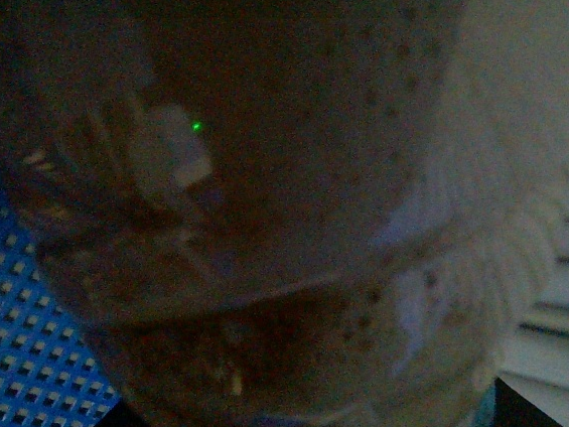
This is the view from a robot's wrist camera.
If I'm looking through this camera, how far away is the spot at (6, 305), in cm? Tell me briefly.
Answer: From the lens, the spot at (6, 305) is about 26.3cm away.
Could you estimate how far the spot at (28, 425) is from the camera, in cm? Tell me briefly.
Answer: From the lens, the spot at (28, 425) is about 27.4cm away.
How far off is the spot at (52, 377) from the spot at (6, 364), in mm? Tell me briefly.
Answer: The 3D distance between the spot at (6, 364) and the spot at (52, 377) comes to 32mm.
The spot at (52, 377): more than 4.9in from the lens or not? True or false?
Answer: true
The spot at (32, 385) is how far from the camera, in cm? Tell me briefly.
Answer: Seen from the camera, the spot at (32, 385) lies at a depth of 27.3cm.
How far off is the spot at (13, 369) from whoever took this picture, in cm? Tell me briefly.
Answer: The distance between the lens and the spot at (13, 369) is 26.7cm.
